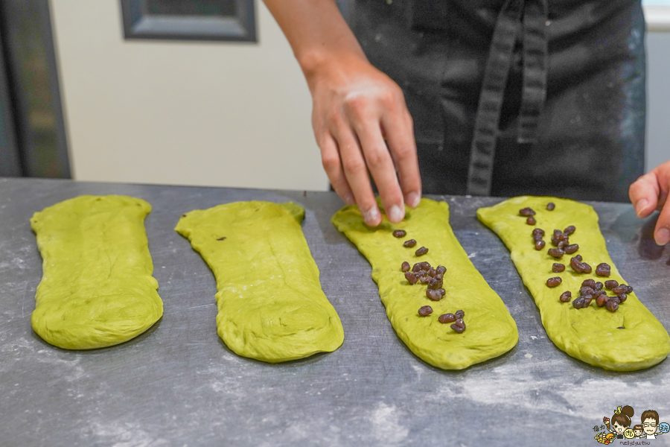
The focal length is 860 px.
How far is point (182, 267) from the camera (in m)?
0.862
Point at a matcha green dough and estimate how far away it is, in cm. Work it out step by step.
Position in the image: (456, 284)
Edges: (353, 206), (490, 357)
Size in the image = sqrt((490 - 353)^2 + (357 - 206)^2) = 204 px
Real size ≈ 19.0 cm
Depth = focal length * real size / size in the image = 860 * 19.0 / 204 = 80.1 cm
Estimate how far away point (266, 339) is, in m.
0.738
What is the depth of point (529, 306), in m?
0.802
